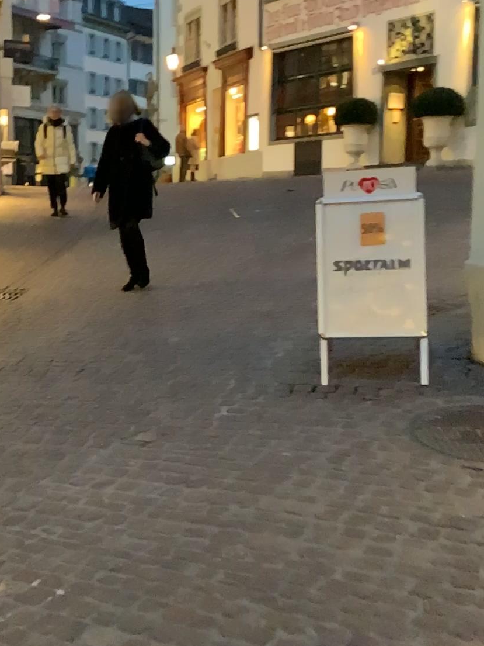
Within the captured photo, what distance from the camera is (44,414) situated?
444 cm

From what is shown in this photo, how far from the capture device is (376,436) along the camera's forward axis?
3.97m

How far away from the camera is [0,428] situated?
14.0ft

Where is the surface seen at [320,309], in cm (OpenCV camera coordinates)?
(40, -7, 480)

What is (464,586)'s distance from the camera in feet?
8.81

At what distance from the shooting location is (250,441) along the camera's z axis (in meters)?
3.97

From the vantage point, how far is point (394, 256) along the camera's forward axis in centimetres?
480

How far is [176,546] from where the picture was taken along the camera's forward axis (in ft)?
9.85

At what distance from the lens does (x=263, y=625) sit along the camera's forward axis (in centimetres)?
251

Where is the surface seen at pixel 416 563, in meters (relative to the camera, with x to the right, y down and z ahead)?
(0.52, 0.71, 2.82)

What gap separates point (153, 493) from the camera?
3458 mm
